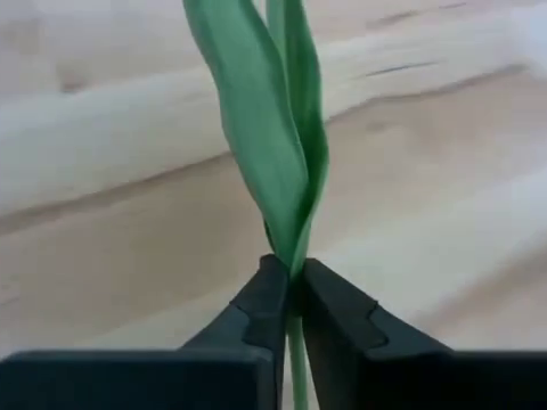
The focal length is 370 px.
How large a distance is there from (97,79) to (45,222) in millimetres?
54

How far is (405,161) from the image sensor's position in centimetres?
17.2

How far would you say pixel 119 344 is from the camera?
126mm

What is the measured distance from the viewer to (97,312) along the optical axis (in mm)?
125

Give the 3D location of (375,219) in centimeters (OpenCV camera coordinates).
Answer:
(4.5, 0.6, 16.4)

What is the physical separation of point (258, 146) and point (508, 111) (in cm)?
16.4

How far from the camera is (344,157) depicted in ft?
0.530

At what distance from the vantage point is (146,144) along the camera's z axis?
0.441 ft

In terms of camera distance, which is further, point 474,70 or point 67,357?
point 474,70

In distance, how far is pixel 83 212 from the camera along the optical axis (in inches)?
4.95

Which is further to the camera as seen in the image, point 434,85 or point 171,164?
point 434,85

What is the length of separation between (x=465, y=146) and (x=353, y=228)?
7.5cm

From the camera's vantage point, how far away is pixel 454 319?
0.573 feet

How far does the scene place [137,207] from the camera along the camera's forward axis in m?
0.132

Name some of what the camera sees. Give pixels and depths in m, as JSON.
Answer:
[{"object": "pinched tulip", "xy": [274, 136], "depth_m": 0.096}]

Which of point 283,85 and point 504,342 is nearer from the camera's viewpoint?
point 283,85

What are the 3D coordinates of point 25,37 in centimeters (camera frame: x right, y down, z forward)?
(-8.6, -5.8, 12.3)
